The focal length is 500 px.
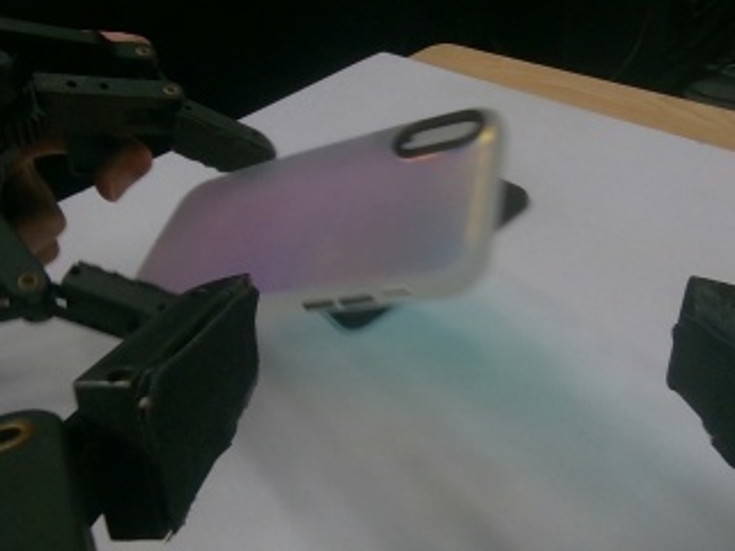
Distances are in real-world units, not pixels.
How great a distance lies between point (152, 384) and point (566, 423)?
21.3 centimetres

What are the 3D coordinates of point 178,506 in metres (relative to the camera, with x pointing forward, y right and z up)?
(0.069, -0.025, -0.031)

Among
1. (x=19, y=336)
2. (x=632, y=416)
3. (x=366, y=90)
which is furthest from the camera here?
(x=366, y=90)

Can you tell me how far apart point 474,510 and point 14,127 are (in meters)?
0.23

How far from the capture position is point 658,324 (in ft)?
0.84

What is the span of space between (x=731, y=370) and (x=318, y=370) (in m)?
0.23

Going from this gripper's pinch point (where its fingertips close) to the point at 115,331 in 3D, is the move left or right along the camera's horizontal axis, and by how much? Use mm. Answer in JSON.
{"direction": "left", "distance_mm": 98}

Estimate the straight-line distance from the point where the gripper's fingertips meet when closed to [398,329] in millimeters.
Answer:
185

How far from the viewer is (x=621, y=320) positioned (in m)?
0.26

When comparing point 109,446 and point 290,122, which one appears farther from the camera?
point 290,122

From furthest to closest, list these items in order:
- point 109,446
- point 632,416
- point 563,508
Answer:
point 632,416
point 563,508
point 109,446

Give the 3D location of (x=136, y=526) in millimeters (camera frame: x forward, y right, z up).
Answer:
(68, -30, -33)

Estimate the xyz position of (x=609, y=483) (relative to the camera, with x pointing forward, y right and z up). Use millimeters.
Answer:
(205, 104, -89)

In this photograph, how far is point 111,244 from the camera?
0.43 meters

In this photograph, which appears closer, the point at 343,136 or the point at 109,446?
the point at 109,446

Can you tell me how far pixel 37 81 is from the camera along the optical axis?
0.18m

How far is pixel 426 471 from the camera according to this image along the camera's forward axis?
0.751ft

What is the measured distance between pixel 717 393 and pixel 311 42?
1.34m

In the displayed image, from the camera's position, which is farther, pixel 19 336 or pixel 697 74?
pixel 697 74

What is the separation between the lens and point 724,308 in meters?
0.07

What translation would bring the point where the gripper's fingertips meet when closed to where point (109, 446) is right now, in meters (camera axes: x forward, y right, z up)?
(-0.047, -0.051, -0.015)

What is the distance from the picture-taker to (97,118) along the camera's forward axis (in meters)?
0.19

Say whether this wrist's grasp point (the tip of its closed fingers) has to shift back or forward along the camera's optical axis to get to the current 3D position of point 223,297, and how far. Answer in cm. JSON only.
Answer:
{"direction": "back", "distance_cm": 2.7}

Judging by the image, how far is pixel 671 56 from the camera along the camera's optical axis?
4.774ft

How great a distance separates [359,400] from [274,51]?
113.6 cm

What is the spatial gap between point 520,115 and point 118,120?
349 mm

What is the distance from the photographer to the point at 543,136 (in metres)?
0.41
